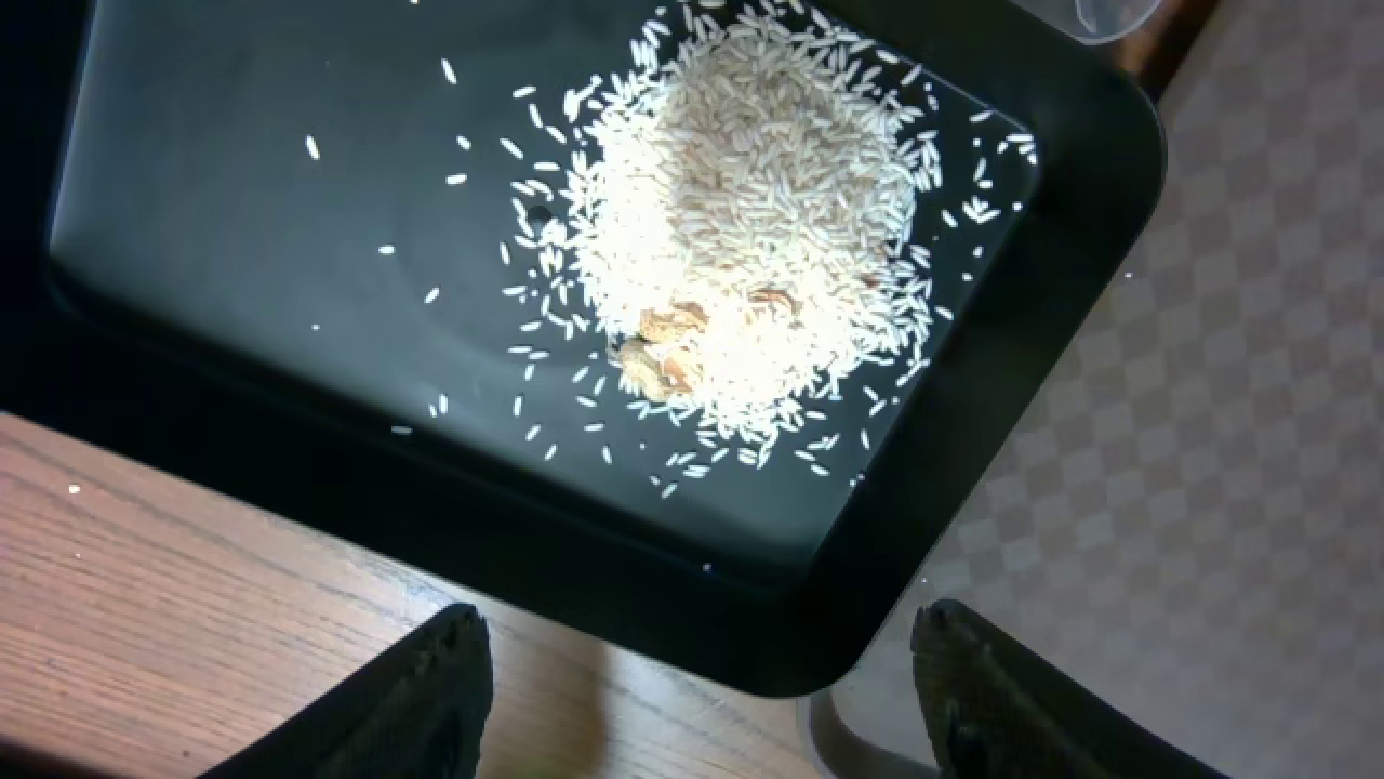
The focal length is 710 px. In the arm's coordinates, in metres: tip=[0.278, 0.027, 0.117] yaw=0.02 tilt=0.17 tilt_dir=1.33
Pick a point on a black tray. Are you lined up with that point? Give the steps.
Black tray: at (223, 342)
Where the gripper would land: (676, 384)
Error right in the image ~ -0.136 m
Error up in the image ~ 0.012 m
Image right, in the arm's axes = (cos(yaw), sin(yaw)) = (cos(0.02), sin(0.02)) = (1.000, 0.020)
Image up, in the arm's axes = (-sin(yaw), cos(yaw)) = (-0.020, 1.000)
Move = error right * image right + error up * image up = -0.136 * (1.000, 0.020) + 0.012 * (-0.020, 1.000) = (-0.136, 0.009) m
Goal = tip + move = (0.278, 0.027) + (-0.136, 0.009) = (0.142, 0.036) m
Distance to move = sqrt((-0.136)**2 + 0.009**2) = 0.136 m
Lined up (within 0.02 m)? 0.136 >= 0.02, so no
